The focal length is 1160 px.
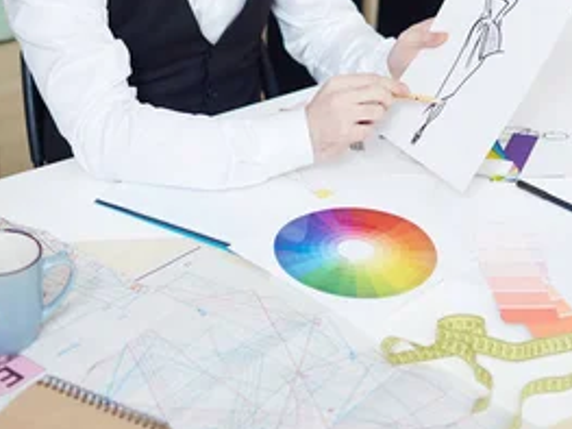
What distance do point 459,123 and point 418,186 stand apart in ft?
0.32

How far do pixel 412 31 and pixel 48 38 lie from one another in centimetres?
52

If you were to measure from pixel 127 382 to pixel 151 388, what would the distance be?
27 mm

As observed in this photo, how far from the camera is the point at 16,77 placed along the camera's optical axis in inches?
105

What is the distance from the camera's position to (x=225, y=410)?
1118 millimetres

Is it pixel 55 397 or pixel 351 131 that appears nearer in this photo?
pixel 55 397

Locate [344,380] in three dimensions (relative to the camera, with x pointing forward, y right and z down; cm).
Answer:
(116, 6, 16)

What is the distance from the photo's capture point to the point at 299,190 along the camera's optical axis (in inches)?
59.1

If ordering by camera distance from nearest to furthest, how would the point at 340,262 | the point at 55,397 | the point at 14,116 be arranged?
the point at 55,397 → the point at 340,262 → the point at 14,116

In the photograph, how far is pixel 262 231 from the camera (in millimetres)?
1403

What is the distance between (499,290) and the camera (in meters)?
1.31

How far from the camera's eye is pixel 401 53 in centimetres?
168

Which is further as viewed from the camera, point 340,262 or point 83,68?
point 83,68

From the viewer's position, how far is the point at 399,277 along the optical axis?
1.33 metres

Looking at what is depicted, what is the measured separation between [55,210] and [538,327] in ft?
1.99

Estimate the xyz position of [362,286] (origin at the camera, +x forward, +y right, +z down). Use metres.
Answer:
(1.31, 0.09, 0.08)

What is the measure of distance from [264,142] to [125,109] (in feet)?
0.66

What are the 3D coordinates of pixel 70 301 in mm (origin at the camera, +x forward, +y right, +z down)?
(1272, -234, 94)

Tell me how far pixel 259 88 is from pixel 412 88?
0.53 m

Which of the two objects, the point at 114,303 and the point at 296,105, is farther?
the point at 296,105

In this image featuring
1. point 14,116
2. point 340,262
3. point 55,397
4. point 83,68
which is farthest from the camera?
point 14,116

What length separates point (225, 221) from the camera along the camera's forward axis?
1.43 metres

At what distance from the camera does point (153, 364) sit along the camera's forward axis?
1.18 meters
